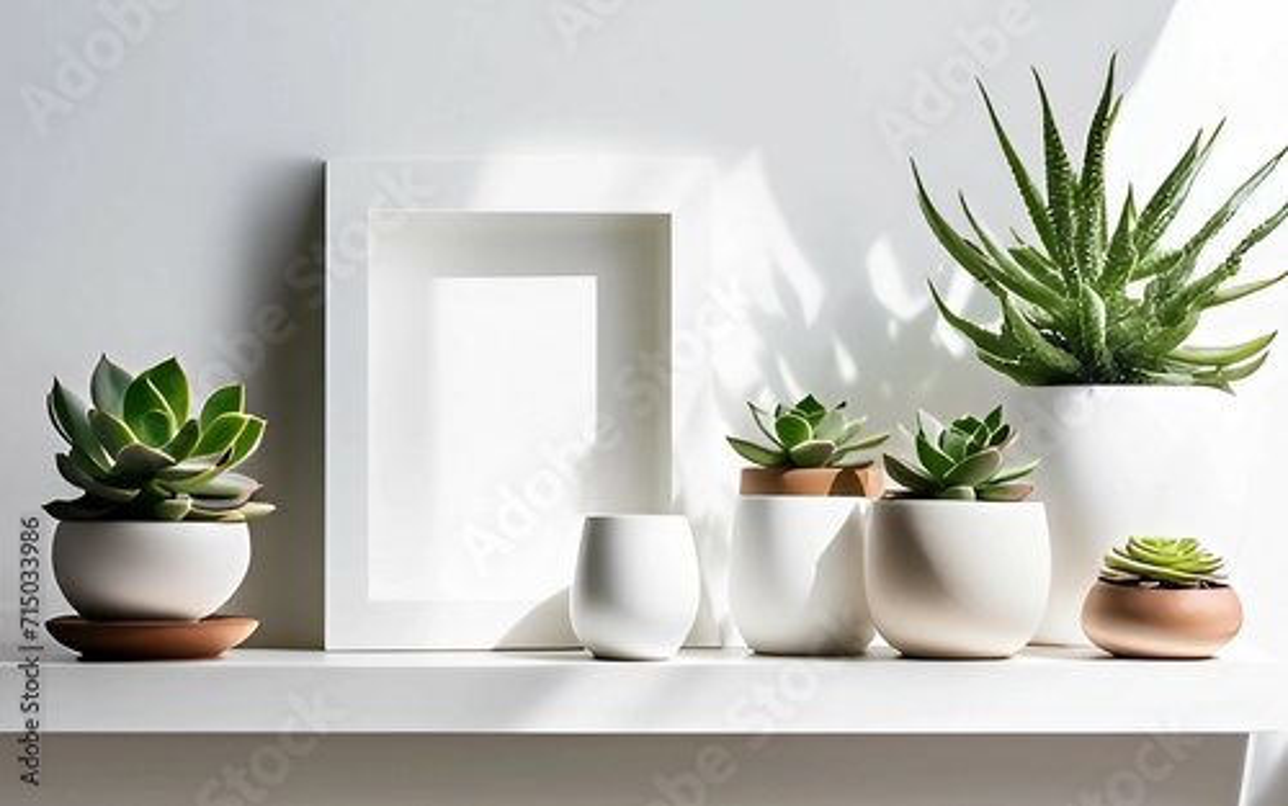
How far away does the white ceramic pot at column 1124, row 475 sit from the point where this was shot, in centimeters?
Its depth is about 159.5 cm.
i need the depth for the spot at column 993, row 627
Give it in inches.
About 60.5 in from the camera.
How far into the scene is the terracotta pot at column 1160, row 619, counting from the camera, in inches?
The terracotta pot at column 1160, row 619 sits about 60.6 in away.
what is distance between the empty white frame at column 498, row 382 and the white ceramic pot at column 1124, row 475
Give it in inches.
They're about 15.0 in apart.
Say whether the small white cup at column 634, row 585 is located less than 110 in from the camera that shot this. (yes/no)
Yes.
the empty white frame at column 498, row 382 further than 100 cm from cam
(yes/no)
Yes.
